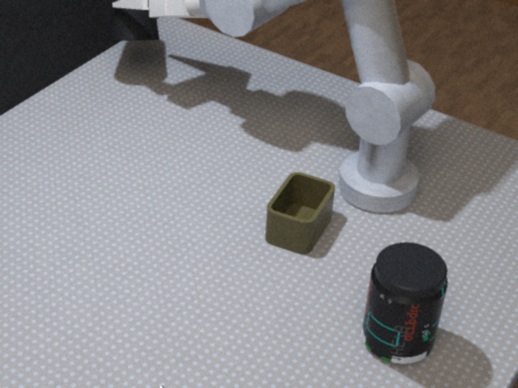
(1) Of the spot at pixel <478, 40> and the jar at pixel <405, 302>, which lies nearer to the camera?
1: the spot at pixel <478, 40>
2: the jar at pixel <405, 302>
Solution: 2
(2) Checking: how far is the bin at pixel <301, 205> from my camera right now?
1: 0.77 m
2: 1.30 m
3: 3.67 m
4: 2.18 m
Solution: 2
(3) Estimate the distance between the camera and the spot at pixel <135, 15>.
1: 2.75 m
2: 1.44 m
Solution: 2
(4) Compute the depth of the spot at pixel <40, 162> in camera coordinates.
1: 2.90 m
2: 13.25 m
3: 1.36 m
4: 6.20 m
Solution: 3
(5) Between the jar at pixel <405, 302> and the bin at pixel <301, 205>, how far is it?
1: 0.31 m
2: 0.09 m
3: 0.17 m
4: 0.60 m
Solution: 1
